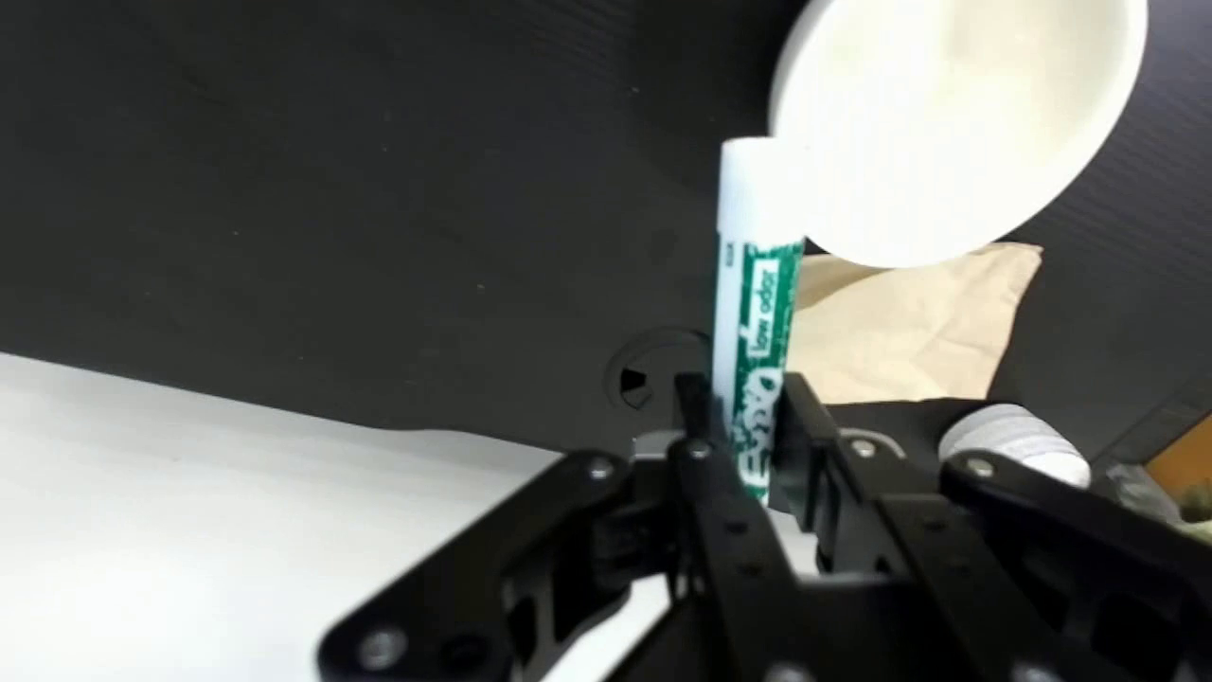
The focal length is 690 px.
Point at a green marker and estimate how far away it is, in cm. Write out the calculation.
Position in the image: (757, 313)
Endpoints: (714, 317), (792, 320)
Size in the image = sqrt((792 - 714)**2 + (320 - 317)**2) = 78 px
Physical size ~ 1.6 cm
Depth = focal length * physical size / size in the image = 690 * 1.6 / 78 = 14.2 cm
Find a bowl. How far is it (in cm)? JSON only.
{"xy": [948, 142], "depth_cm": 30.6}
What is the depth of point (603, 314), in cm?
37.0
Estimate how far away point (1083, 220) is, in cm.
37.3
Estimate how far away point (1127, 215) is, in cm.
37.5
